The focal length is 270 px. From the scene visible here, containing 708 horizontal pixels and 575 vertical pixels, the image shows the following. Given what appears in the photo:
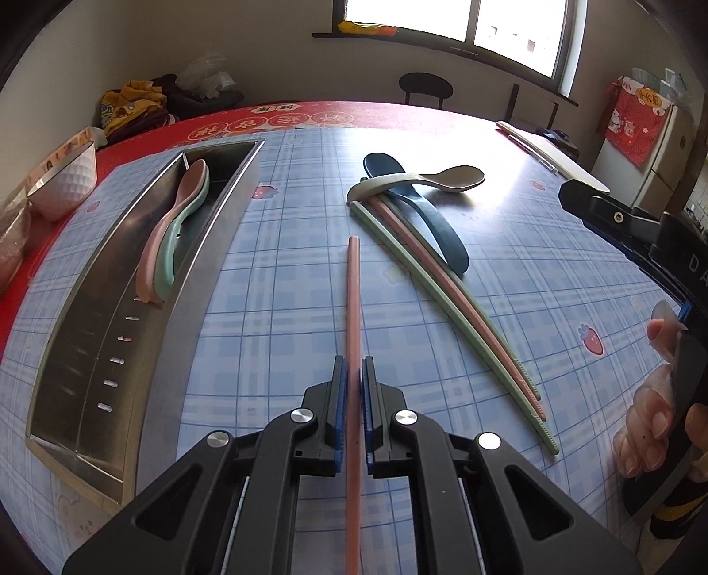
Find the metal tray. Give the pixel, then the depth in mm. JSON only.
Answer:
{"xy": [186, 310], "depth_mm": 114}

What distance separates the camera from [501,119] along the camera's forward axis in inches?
42.93

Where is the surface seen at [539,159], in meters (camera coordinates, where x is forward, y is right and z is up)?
(0.369, 0.346, 0.249)

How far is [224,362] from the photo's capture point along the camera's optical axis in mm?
128

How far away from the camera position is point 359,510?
0.289 ft

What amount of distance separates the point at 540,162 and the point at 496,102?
1091mm

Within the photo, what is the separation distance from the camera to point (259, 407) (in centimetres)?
11.6

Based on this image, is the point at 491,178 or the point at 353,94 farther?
the point at 353,94

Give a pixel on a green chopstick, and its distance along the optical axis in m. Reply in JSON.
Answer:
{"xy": [447, 310], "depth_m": 0.153}

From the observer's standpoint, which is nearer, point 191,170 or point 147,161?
point 191,170

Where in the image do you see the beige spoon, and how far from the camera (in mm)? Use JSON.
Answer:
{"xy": [425, 180], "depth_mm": 220}

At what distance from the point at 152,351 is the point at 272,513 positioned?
0.269 feet

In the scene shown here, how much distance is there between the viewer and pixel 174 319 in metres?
0.101

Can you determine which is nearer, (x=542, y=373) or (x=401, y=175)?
(x=542, y=373)

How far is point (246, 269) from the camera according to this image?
16.8 centimetres

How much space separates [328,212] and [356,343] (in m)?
0.118

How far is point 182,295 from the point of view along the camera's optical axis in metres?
0.108

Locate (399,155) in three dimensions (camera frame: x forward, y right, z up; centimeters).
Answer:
(29.0, 5.7, 16.4)

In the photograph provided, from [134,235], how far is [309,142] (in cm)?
23.8

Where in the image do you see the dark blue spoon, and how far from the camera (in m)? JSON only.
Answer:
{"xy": [436, 222], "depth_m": 0.180}

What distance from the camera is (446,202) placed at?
23.2 centimetres
